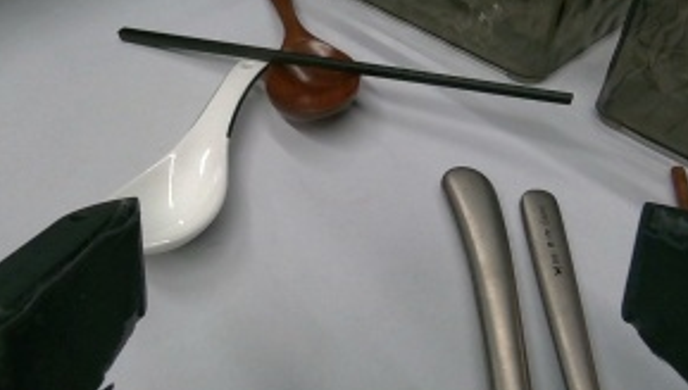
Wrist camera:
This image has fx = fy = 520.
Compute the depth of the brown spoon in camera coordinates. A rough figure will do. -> 22 cm
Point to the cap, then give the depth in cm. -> Not found
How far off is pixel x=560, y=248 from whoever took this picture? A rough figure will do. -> 17 cm
